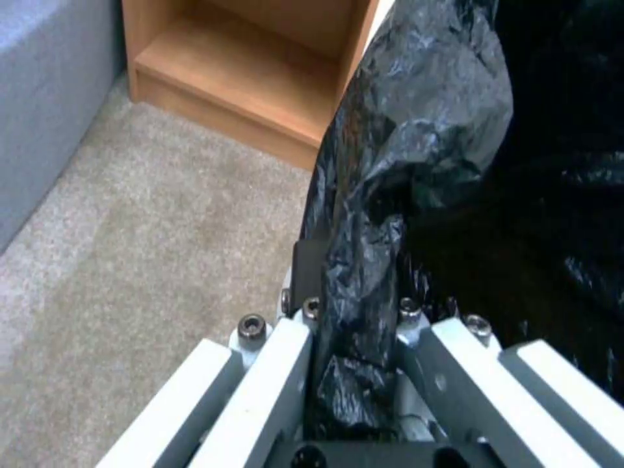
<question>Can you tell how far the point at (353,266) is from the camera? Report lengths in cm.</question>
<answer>It's roughly 9.4 centimeters from the lens.</answer>
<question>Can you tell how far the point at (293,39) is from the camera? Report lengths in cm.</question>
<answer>It's roughly 79.6 centimeters from the lens.</answer>
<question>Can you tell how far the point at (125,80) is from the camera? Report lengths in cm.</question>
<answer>It's roughly 62.6 centimeters from the lens.</answer>
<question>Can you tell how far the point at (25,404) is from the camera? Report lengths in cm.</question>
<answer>It's roughly 32.6 centimeters from the lens.</answer>
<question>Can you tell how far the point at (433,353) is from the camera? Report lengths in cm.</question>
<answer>It's roughly 8.7 centimeters from the lens.</answer>
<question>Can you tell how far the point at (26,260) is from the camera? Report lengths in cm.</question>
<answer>It's roughly 40.0 centimeters from the lens.</answer>
